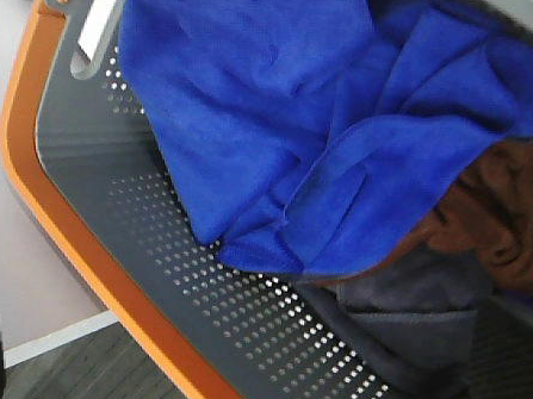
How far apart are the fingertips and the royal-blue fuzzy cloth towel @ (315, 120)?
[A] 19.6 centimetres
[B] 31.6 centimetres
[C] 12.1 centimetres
B
